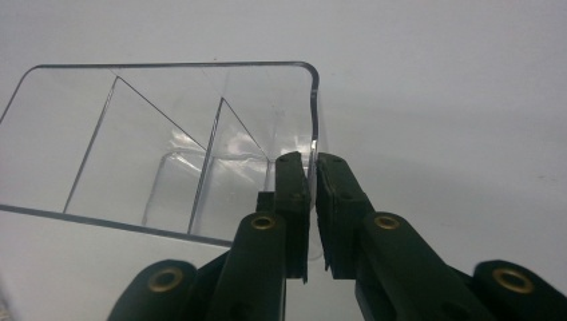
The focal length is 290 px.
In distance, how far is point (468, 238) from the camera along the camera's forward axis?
15.7cm

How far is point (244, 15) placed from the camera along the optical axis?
252mm

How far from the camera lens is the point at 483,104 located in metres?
0.179

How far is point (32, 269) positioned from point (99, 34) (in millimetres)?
220

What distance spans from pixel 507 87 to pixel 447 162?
62 millimetres

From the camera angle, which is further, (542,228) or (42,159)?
(42,159)

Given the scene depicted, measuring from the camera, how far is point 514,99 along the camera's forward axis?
17.5 cm

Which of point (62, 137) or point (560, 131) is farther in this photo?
point (62, 137)

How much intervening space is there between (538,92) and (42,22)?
1.499 ft

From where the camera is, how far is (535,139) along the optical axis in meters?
0.165

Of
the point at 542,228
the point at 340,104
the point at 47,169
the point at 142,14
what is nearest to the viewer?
the point at 542,228

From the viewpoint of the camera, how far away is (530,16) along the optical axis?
0.629 ft

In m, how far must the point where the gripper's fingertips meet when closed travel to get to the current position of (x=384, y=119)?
0.104

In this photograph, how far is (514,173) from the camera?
6.38 inches

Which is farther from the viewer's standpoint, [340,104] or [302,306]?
[340,104]

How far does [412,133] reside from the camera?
0.185 m

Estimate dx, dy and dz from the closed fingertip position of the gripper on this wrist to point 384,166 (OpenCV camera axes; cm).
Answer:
(5.5, -0.3, 6.9)

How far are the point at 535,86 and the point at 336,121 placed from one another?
12.1 centimetres

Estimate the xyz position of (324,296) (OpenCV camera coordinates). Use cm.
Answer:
(2.3, 7.7, 16.4)

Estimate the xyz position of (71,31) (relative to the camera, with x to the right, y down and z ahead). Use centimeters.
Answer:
(-22.1, -13.4, 30.1)

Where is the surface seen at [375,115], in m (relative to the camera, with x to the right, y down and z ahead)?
(0.062, -0.030, 0.194)

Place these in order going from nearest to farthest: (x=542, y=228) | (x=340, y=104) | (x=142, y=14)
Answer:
(x=542, y=228) < (x=340, y=104) < (x=142, y=14)

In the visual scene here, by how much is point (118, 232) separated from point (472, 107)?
0.251m

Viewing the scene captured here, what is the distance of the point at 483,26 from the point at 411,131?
9.3 centimetres

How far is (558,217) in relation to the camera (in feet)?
0.492

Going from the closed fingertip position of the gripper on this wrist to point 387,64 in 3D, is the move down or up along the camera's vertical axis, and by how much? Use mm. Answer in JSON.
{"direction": "up", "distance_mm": 74}

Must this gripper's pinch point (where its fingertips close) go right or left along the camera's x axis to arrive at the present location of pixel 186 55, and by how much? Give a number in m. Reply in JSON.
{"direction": "left", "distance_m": 0.093}
